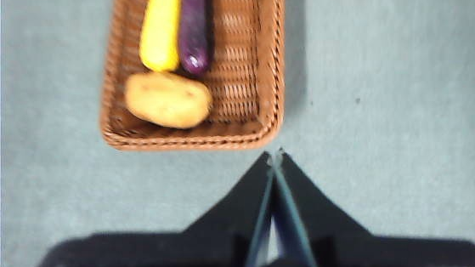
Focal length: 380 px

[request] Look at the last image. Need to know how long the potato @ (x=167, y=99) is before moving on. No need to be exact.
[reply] roughly 89 millimeters
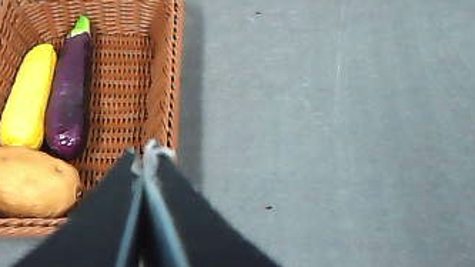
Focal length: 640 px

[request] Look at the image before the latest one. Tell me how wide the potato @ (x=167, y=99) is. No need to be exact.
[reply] roughly 57 millimeters
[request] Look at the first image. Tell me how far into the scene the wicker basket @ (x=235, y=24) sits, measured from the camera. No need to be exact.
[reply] roughly 467 millimeters
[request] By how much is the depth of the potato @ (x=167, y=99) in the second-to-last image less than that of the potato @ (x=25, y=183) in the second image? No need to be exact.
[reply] 125 millimeters
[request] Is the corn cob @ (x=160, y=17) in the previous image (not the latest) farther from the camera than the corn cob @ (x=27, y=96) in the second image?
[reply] no
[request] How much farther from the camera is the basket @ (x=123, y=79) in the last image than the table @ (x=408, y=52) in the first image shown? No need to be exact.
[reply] 212 millimeters
